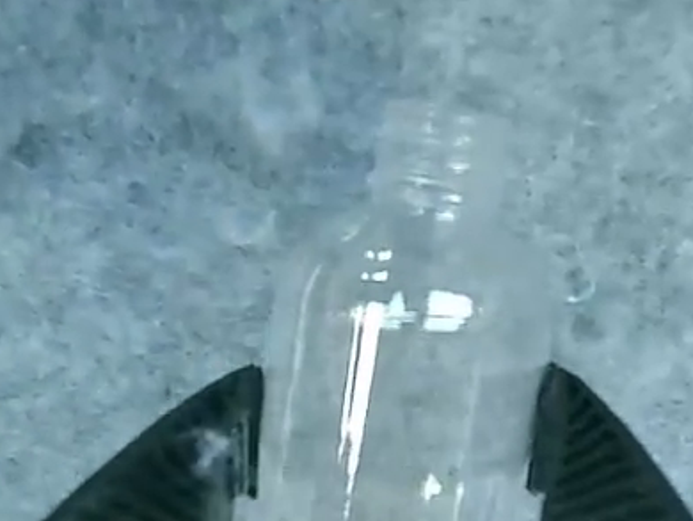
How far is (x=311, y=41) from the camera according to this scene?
13.6 cm

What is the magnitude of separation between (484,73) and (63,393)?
10.4cm

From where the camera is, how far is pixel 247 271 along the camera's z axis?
0.15 m

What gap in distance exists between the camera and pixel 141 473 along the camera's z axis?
0.10m

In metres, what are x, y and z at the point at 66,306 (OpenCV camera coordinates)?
(-0.054, 0.009, 0.156)

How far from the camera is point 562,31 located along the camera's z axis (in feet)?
0.44

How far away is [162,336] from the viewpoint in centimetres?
15.8

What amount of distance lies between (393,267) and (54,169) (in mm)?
64

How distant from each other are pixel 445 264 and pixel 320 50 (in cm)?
4.3

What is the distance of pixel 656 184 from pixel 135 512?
0.341ft

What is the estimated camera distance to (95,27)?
13.6 cm

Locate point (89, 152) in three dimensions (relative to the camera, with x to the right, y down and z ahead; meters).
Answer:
(-0.046, -0.019, 0.144)

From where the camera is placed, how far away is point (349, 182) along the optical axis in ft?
0.47

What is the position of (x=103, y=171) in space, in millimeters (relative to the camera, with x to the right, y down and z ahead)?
(-44, -16, 145)

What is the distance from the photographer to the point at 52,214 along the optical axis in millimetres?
149

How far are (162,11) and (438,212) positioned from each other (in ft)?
0.19

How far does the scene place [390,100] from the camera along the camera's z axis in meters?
0.14
